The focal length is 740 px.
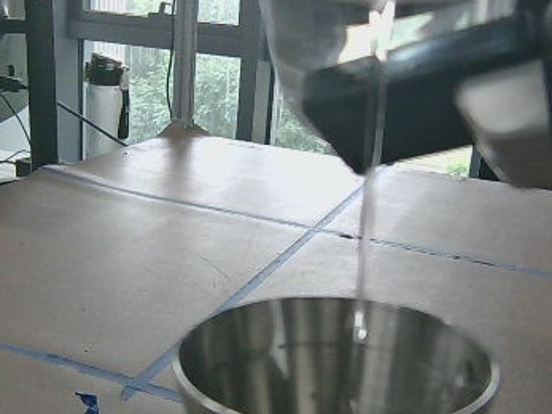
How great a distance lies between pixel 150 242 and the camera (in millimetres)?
792

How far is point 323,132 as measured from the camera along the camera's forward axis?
184 millimetres

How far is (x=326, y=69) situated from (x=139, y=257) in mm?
595

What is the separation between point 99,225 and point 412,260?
0.349 metres

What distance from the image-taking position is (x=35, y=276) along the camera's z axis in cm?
68.2

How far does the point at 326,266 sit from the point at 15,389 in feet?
1.183

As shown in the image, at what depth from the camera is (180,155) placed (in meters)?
1.188

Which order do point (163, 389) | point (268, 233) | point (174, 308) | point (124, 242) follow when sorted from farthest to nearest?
point (268, 233)
point (124, 242)
point (174, 308)
point (163, 389)

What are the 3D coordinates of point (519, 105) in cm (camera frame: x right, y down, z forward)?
(4.5, -1.9, 13.7)

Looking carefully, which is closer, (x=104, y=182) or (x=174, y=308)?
(x=174, y=308)

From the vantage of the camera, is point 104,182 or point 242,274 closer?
point 242,274

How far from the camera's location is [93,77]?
126.5cm

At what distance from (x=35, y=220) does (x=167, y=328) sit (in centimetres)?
30.0

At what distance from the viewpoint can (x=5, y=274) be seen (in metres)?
0.676

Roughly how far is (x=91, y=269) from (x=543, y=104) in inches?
24.40

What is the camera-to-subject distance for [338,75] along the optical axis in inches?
6.96

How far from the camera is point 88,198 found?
921mm

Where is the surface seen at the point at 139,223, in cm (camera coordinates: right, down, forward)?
(-15.7, 1.9, 84.5)

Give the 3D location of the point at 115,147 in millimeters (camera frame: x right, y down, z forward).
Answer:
(-280, -104, 1285)

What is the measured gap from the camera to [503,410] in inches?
20.69

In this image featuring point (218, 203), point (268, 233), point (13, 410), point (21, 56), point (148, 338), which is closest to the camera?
point (13, 410)

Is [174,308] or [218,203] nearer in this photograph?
[174,308]

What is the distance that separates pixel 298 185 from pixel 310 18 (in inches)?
34.85
